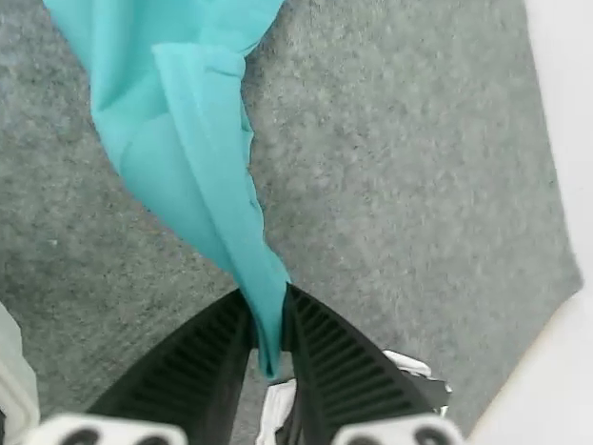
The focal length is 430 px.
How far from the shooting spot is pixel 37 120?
219 millimetres

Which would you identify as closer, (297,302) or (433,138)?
(297,302)

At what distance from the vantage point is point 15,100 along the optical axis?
212mm

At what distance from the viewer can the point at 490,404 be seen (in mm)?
520

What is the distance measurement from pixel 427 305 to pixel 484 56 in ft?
0.797

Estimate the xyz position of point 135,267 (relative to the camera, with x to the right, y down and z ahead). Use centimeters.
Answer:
(-9.5, 2.7, 25.7)

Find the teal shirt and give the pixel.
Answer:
(179, 136)

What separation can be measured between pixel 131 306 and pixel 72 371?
0.047m

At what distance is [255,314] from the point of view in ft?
0.401

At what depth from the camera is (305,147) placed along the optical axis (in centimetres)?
31.0

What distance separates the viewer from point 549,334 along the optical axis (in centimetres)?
56.0

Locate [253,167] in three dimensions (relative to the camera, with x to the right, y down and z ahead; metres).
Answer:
(-0.029, -0.037, 0.291)

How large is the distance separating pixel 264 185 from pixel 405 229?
0.151 m

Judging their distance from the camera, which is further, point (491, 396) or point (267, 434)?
point (491, 396)

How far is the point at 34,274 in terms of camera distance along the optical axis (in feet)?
0.742

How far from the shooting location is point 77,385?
0.252 meters

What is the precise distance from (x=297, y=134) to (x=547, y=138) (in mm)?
342

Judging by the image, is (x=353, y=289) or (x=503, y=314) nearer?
(x=353, y=289)
